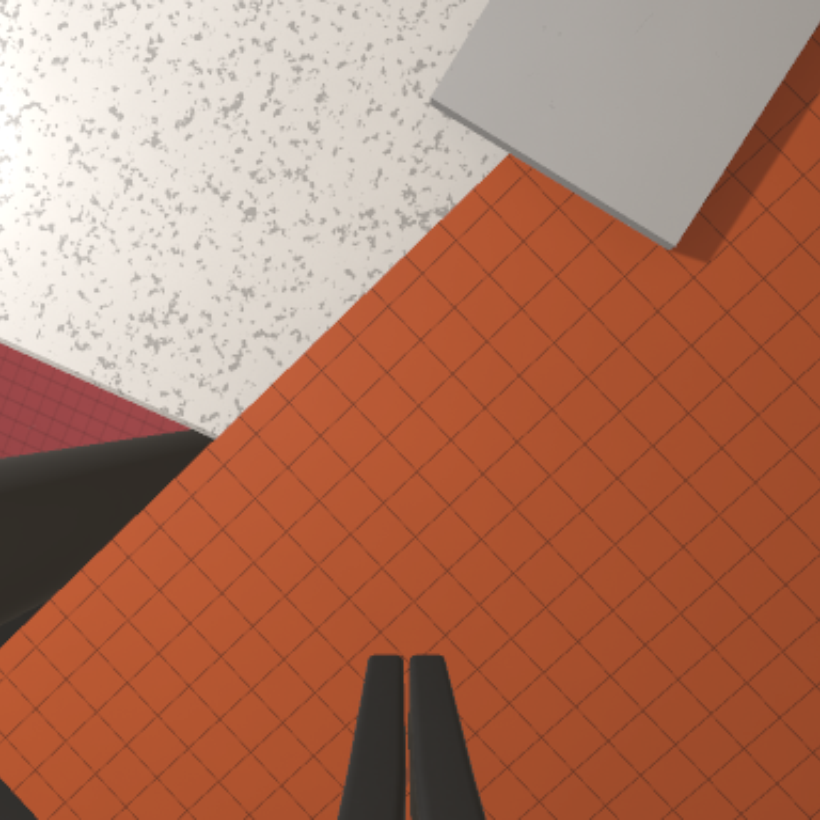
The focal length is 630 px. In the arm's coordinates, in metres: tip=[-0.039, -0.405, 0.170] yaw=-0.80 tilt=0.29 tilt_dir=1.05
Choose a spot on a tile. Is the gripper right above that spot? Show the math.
Tile: at (626, 92)
Spot straight below the gripper: (422, 560)
Gap right in the image ≈ 0.055 m
Gap up in the image ≈ 0.134 m
Image right, in the arm's axes = (cos(yaw), sin(yaw)) = (cos(-0.80), sin(-0.80)) = (0.697, -0.717)
Image up, in the arm's axes = (-sin(yaw), cos(yaw)) = (0.717, 0.697)
Move = gap right · image right + gap up · image up = 0.055 · (0.697, -0.717) + 0.134 · (0.717, 0.697) = (0.134, 0.054) m
Goal = tip + move = (-0.039, -0.405) + (0.134, 0.054) = (0.095, -0.351) m
Length of the move = √(0.134² + 0.054²) = 0.144 m
Lined up (within 0.02 m)? 0.144 ≥ 0.02, so no
